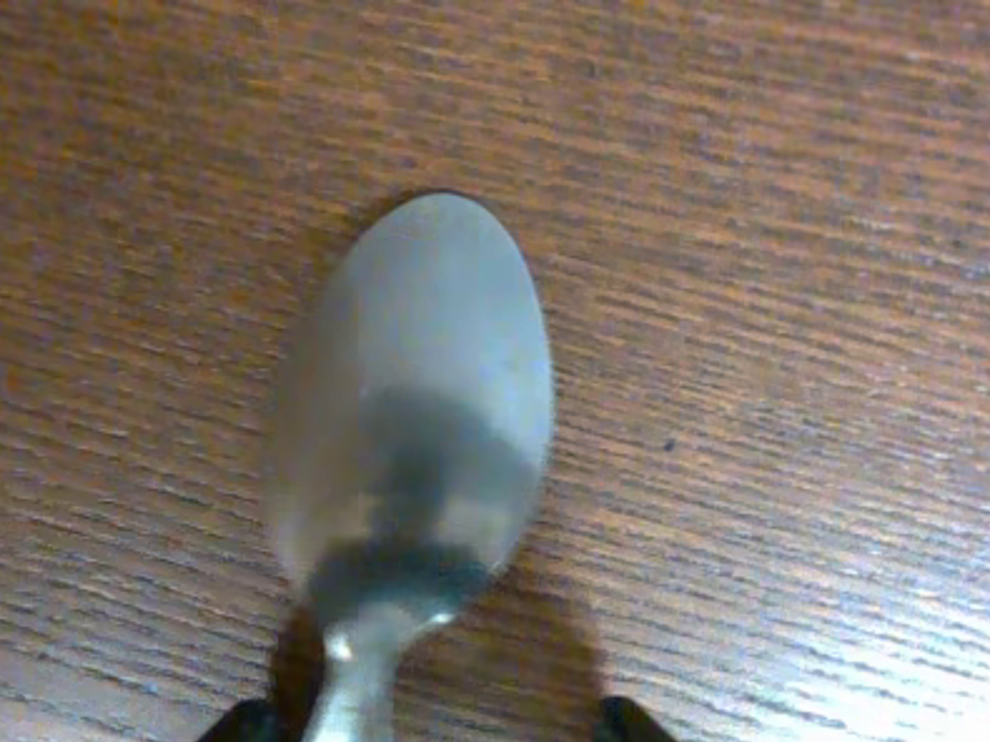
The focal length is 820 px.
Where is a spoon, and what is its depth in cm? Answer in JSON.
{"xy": [414, 414], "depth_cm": 8.6}
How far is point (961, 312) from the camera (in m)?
0.087
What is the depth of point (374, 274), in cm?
8.5
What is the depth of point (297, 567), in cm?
9.4
